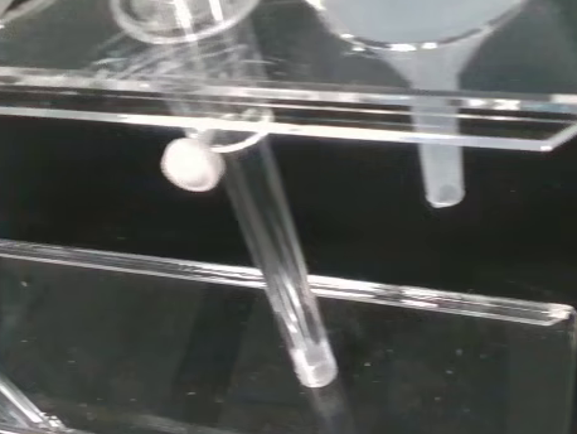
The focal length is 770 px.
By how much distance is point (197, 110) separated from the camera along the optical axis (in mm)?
160

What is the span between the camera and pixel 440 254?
13.68 inches

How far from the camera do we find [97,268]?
0.385 meters

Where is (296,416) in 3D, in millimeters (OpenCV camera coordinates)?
(3, 80, 306)

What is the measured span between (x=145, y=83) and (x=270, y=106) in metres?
0.028

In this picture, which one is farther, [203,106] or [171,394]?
[171,394]

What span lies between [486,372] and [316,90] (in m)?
0.191

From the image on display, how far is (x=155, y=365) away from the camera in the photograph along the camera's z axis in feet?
1.106

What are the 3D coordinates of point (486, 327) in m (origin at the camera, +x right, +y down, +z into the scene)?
(0.082, 0.046, 0.315)

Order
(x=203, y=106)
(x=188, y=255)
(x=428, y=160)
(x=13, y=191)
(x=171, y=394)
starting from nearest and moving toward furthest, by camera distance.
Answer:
(x=203, y=106) < (x=428, y=160) < (x=171, y=394) < (x=188, y=255) < (x=13, y=191)

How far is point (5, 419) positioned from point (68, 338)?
0.142 ft

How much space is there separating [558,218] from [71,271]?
0.235 meters

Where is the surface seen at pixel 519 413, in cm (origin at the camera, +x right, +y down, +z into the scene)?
(8.8, 7.4, 28.8)

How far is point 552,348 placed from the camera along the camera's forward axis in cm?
30.3

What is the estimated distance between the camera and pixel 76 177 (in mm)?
436

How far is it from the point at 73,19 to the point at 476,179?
239 mm

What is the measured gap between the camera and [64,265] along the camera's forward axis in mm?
390

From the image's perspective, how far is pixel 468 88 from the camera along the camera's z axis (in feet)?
0.453

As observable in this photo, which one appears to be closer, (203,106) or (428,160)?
(203,106)

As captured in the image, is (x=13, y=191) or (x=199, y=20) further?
(x=13, y=191)

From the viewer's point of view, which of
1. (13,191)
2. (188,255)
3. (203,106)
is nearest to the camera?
(203,106)

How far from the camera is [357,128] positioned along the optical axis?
147 millimetres
